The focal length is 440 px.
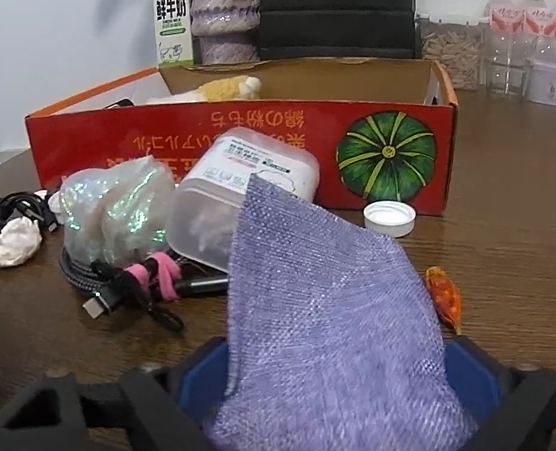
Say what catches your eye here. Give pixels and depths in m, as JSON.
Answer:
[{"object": "purple woven cloth", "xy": [328, 305], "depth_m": 0.135}, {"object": "orange wrapped candy", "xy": [445, 294], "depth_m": 0.178}]

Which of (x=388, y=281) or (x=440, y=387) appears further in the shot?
(x=388, y=281)

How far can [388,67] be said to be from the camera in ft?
1.411

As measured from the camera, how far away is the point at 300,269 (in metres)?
0.142

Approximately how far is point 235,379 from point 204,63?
75.1 centimetres

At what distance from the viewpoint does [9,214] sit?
288 mm

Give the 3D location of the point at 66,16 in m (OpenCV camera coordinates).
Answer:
(-0.554, -0.527, 0.929)

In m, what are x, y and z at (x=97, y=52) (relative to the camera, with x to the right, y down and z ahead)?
(-0.452, -0.419, 0.946)

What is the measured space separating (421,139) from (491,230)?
0.230 ft

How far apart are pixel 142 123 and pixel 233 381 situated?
0.217m

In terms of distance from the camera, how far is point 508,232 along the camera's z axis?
23.8 cm

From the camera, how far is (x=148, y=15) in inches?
33.99

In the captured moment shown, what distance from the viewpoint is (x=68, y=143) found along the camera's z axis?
310mm

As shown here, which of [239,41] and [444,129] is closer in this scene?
[444,129]

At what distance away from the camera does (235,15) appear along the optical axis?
2.269ft

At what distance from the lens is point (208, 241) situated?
0.680ft

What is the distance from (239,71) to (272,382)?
0.426m

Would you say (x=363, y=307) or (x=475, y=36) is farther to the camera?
(x=475, y=36)
